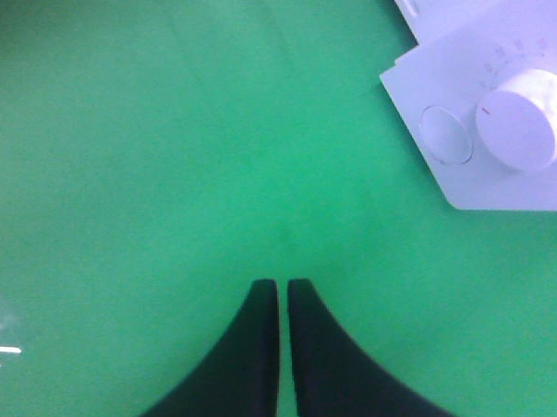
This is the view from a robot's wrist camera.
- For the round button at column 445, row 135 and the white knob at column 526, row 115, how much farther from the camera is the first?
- 6.1 cm.
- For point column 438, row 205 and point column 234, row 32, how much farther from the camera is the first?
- 4.0 cm.
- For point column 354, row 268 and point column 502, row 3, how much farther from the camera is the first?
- 11.0 cm.
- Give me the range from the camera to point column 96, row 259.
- 23.0 cm.
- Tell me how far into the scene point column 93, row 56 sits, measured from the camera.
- 22.8 cm.
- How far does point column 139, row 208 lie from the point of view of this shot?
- 23.6 cm.
